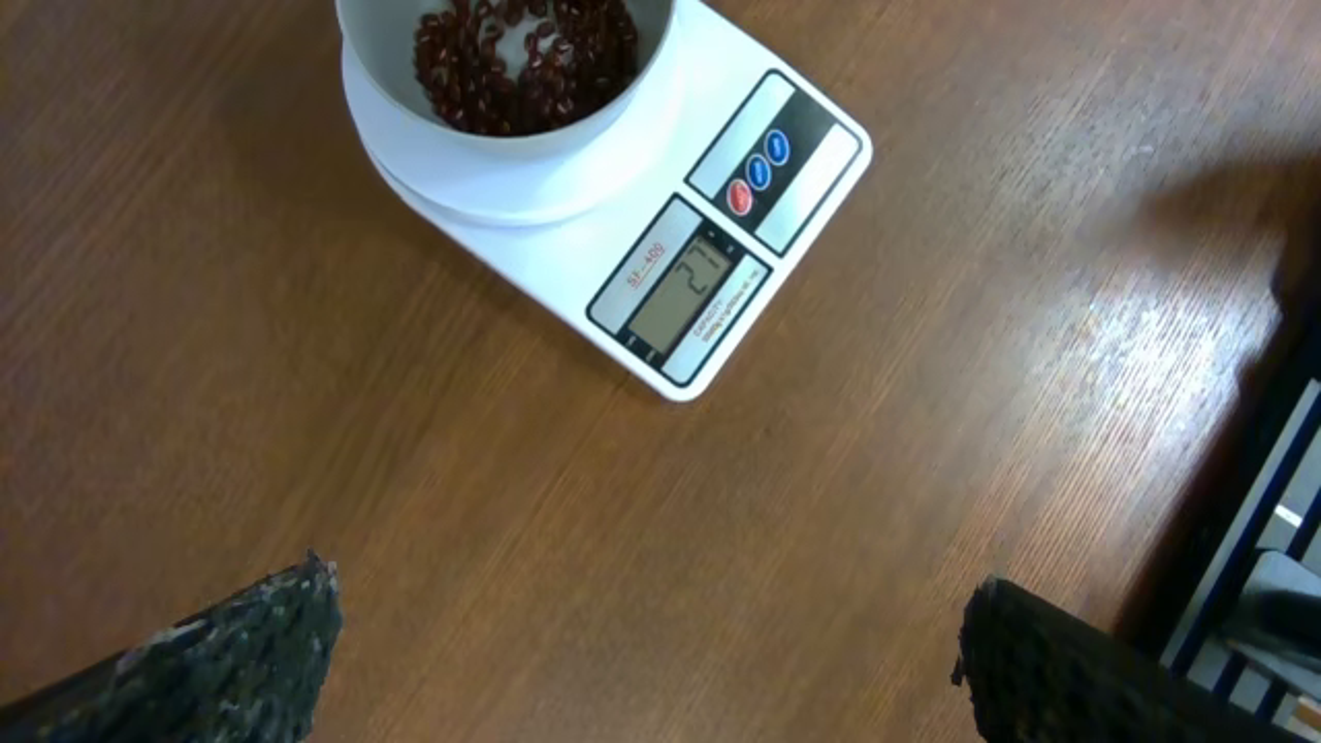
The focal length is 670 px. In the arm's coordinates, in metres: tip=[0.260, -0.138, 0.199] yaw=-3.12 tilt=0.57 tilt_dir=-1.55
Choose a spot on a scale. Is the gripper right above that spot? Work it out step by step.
Scale: pixel (622, 207)
Spot straight below the gripper: (657, 500)
Error right in the image ~ -0.017 m
Error up in the image ~ 0.126 m
Image right, in the arm's axes = (cos(yaw), sin(yaw)) = (cos(-3.12), sin(-3.12)) = (-1.000, -0.022)
Image up, in the arm's axes = (-sin(yaw), cos(yaw)) = (0.022, -1.000)
Move = error right * image right + error up * image up = -0.017 * (-1.000, -0.022) + 0.126 * (0.022, -1.000) = (0.020, -0.126) m
New position = tip + move = (0.260, -0.138) + (0.020, -0.126) = (0.280, -0.264) m
Length of the move = sqrt(0.020**2 + (-0.126)**2) = 0.128 m
Lined up (within 0.02 m)? 0.128 >= 0.02, so no
